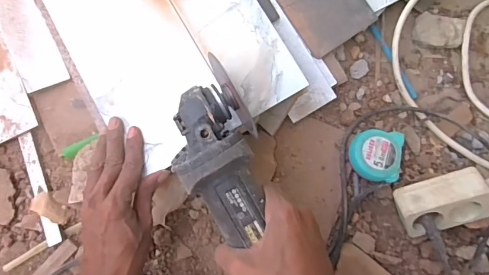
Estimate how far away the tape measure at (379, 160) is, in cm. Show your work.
Opposite edges: (348, 156), (402, 156)
Actual span ≈ 7.3 cm
Span in pixels = 402 - 348 = 54 px
Focal length ≈ 390 px
Depth = focal length · actual span / span in pixels = 390 · 7.3 / 54 = 52.7 cm
